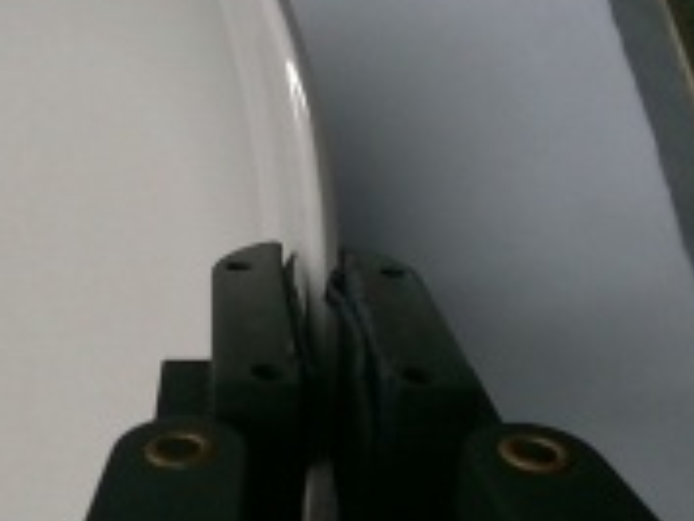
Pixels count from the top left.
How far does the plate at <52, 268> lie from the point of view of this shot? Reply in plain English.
That's 19.2 centimetres.

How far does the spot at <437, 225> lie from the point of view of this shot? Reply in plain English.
That's 14.5 centimetres.

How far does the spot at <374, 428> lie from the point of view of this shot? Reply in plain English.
That's 7.8 centimetres.

